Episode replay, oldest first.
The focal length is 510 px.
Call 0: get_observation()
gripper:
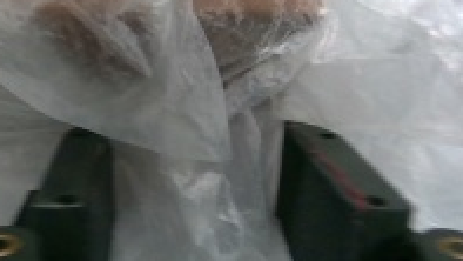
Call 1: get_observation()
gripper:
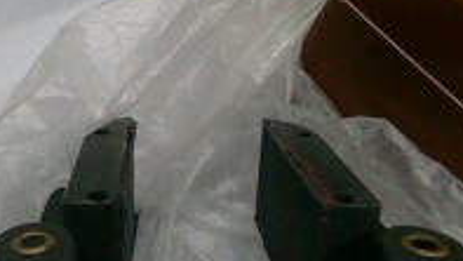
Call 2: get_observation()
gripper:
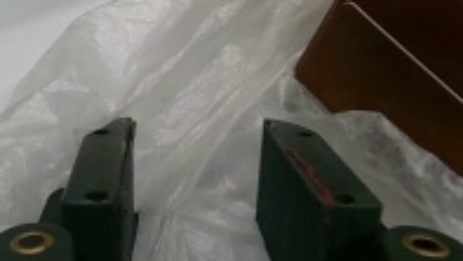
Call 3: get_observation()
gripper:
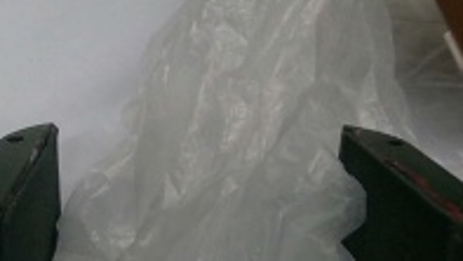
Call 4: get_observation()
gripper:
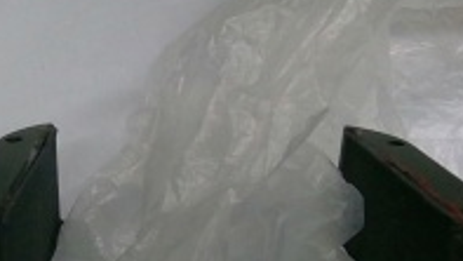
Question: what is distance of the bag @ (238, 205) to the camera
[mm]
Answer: 97mm

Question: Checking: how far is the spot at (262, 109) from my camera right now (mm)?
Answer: 115mm

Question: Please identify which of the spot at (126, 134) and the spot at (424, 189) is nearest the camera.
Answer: The spot at (424, 189)

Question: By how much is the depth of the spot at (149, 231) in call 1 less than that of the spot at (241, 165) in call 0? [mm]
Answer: 30mm

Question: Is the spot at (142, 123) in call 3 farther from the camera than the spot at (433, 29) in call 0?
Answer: No

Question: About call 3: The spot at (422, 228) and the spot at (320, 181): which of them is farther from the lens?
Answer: The spot at (320, 181)

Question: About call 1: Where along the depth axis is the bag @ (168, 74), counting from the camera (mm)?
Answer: 112mm

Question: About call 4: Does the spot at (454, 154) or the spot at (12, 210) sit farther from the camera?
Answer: The spot at (454, 154)

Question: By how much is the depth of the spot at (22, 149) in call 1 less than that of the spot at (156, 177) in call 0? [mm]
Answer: 22mm

